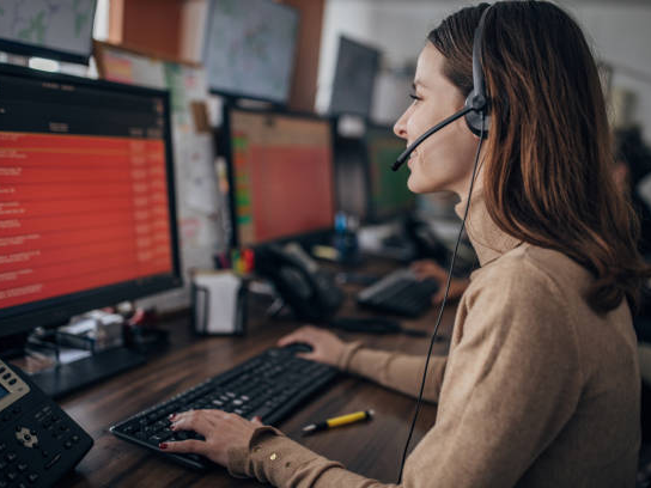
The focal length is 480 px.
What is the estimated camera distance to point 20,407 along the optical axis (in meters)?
0.60

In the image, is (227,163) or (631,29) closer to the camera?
(227,163)

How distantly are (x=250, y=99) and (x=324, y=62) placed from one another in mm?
2480

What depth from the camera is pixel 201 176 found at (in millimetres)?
1320

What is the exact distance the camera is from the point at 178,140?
126cm

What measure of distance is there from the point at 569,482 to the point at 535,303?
0.74ft

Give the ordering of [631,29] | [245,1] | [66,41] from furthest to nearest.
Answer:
[631,29]
[245,1]
[66,41]

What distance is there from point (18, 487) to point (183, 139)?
3.02 ft

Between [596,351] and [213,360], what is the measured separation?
0.68m

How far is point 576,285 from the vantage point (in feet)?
1.76

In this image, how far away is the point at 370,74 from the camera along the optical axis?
2.20 m

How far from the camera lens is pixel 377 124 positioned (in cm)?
200

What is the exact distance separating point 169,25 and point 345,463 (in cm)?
199

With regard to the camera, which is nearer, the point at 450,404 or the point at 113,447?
the point at 450,404

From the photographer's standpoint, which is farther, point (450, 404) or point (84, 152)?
point (84, 152)

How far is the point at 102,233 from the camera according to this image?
89 centimetres

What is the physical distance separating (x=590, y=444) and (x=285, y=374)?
49 cm

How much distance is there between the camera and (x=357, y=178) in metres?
2.02

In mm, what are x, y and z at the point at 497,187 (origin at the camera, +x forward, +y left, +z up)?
(609, -218, 72)

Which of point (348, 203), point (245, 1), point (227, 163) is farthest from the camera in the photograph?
point (348, 203)

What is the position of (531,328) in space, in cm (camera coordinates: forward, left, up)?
(49, -21, -9)

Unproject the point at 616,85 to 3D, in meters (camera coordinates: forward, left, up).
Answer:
(4.09, -2.50, 1.36)

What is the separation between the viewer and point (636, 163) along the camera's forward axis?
2.38 m
